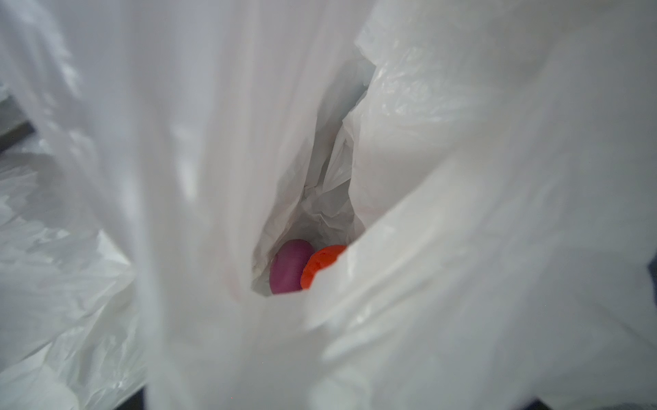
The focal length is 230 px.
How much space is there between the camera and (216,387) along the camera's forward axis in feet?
0.259

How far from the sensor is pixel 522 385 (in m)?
0.098

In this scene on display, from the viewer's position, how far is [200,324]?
0.139 meters

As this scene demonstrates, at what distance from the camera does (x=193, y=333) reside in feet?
0.442

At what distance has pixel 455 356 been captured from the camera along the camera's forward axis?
77 millimetres

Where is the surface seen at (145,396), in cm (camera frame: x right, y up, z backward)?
(-4.6, -4.6, -5.6)

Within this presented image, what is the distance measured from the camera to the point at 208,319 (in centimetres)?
14.2

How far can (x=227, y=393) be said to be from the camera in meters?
0.080

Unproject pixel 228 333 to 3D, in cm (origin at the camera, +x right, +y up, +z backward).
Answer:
(-4.2, -5.1, -9.2)

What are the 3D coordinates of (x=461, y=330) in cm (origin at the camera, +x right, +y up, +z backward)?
(5.9, -5.7, -10.5)

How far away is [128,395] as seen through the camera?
0.466 ft

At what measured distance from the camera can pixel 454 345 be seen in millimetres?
79
